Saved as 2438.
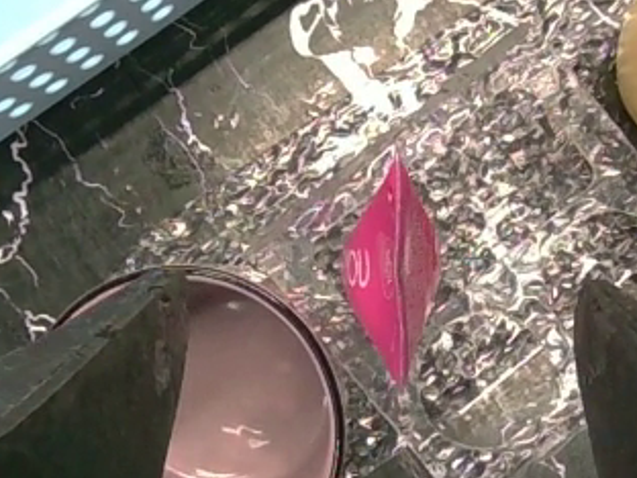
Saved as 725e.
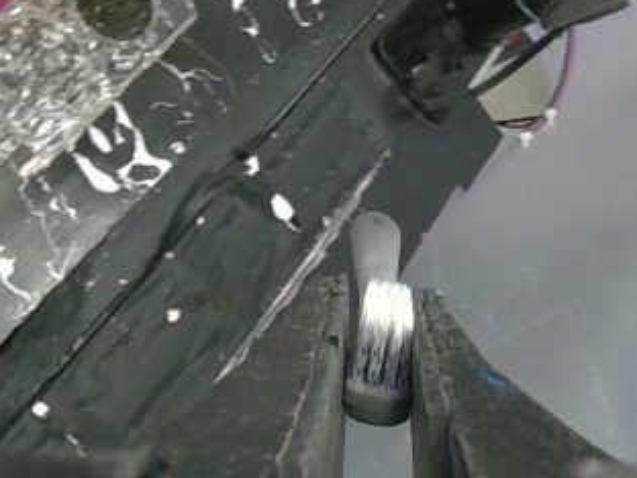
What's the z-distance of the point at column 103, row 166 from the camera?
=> 44.1 cm
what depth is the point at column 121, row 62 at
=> 36.3 cm
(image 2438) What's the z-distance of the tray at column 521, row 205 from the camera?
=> 29.2 cm
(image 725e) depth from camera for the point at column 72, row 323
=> 42.4 cm
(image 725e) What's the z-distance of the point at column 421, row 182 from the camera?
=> 56.7 cm
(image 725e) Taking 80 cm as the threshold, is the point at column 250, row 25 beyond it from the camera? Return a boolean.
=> False
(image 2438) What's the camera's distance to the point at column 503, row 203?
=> 29.3 cm
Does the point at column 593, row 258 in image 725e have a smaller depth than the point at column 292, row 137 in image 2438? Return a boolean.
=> False
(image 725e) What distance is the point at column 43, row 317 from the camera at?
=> 41.5 cm
